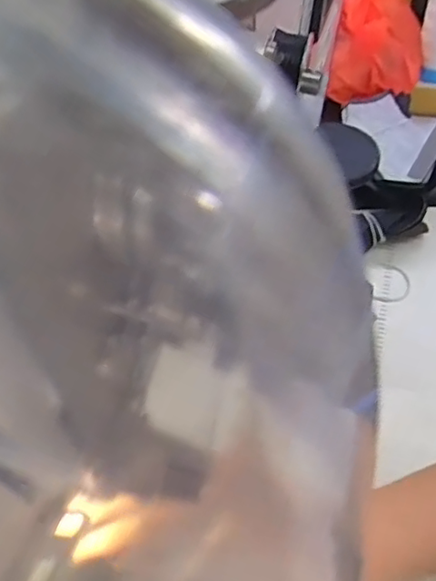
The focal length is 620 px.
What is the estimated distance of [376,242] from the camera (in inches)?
22.80

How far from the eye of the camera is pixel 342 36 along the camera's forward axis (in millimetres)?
695

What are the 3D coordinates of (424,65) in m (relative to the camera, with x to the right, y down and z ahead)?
(0.231, -0.250, 0.695)

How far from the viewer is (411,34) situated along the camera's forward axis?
2.230 ft

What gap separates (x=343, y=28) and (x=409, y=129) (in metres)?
0.149

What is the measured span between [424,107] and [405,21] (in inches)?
3.77

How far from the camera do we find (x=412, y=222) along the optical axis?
1.878 ft

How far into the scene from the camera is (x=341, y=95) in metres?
0.697

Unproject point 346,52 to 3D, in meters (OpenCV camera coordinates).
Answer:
(0.137, -0.254, 0.668)

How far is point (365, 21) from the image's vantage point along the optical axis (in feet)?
2.143

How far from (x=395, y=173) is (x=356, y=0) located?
0.223m

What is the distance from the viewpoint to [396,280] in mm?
566

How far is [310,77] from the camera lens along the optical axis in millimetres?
155

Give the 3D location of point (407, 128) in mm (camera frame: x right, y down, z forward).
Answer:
(195, -166, 638)

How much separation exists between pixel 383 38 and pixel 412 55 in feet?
0.183

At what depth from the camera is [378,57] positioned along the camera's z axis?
2.179ft
